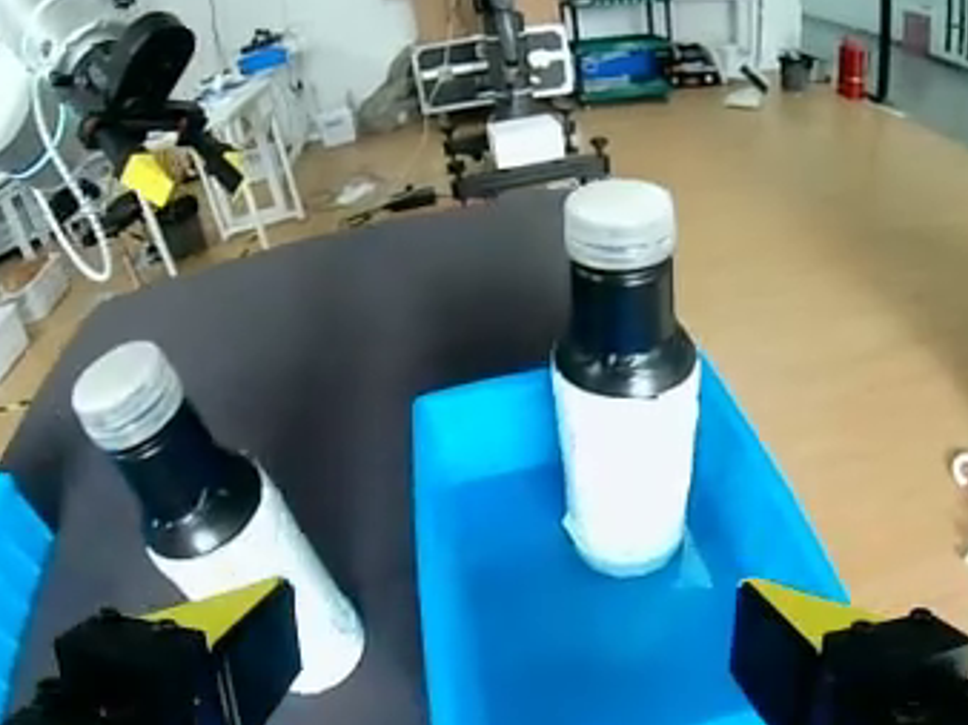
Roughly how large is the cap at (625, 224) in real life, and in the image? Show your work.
Physical size ≈ 3.8 cm
Endpoints: (565, 224), (674, 224)
Size in the image = 674 - 565 = 109 px
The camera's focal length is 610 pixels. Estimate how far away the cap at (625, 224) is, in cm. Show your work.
Depth = focal length · physical size / size in the image = 610 · 3.8 / 109 = 21.3 cm
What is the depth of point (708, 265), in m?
2.01
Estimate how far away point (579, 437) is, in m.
0.25
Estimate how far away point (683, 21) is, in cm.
376.2
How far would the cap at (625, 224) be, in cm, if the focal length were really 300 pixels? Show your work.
Depth = focal length · physical size / size in the image = 300 · 3.8 / 109 = 10.5 cm
